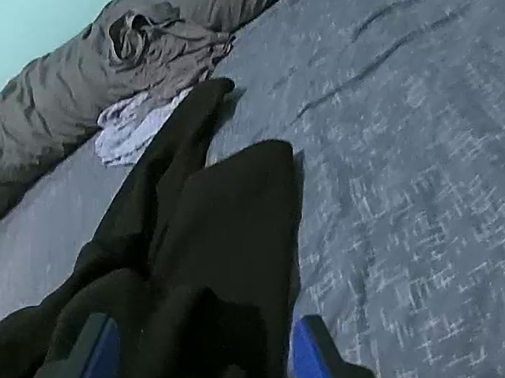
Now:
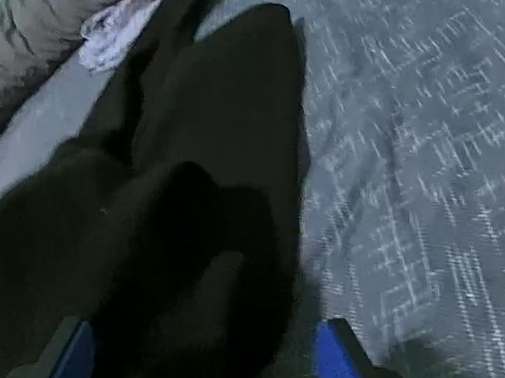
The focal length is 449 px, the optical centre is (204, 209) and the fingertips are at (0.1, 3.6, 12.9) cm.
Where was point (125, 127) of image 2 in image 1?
[142, 234]
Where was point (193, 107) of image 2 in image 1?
[204, 229]
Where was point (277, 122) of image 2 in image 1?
[275, 252]
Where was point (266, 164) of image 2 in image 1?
[264, 288]
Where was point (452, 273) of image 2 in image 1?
out of view
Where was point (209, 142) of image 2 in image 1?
[218, 263]
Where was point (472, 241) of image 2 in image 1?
[415, 363]
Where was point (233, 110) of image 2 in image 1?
[239, 237]
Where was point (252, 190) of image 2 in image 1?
[252, 307]
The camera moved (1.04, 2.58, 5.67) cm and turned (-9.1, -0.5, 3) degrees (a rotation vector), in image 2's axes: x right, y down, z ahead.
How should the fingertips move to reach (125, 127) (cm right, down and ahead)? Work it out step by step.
Same point in image 1: (142, 234)
Lens distortion: small
With the camera's turn undone = (142, 234) rotated by (9.1, 0.5, -3) degrees = (145, 166)
Shift in y = 166 - 127 = 39 px
Pixels from centre = 166 - 209 = -43 px
Depth = (focal length × move down - pixels from centre × move ahead) / shift = (449 × 2.58 - (-43) × 5.67) / 39 = (1158.42 - (-243.81)) / 39 = 1402.23 / 39 = 36.0 cm
Right of the camera ≈ -6.5 cm
Down from the camera ≈ -6.7 cm
Offset = (right, down, depth) - fingertips = (-6.5, -6.7, 36.0) - (0.1, 3.6, 12.9) = (-6.6, -10.3, 23.1) cm
Between the fingers? no
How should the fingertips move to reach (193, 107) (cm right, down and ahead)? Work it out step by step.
Same point in image 1: (204, 229)
Lens distortion: small
With the camera's turn undone = (204, 229) rotated by (9.1, 0.5, -3) degrees = (207, 157)
Shift in y = 157 - 107 = 50 px
Pixels from centre = 157 - 209 = -52 px
Depth = (focal length × move down - pixels from centre × move ahead) / shift = (449 × 2.58 - (-52) × 5.67) / 50 = (1158.42 - (-294.84)) / 50 = 1453.26 / 50 = 29.1 cm
Right of the camera = (x - centre x) × depth / focal length = (193 - 204) × 29.1 / 449 = -0.7 cm
Down from the camera = (y - centre y) × depth / focal length = (107 - 209) × 29.1 / 449 = -6.6 cm
Offset = (right, down, depth) - fingertips = (-0.7, -6.6, 29.1) - (0.1, 3.6, 12.9) = (-0.8, -10.2, 16.2) cm
Between the fingers? no
